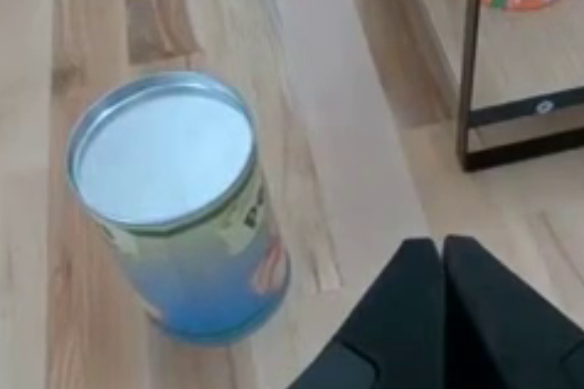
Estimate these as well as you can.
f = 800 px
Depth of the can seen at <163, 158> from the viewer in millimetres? 285 millimeters
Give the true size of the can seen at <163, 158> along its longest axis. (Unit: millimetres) 113 millimeters
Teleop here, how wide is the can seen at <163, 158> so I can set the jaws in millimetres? 57 millimeters
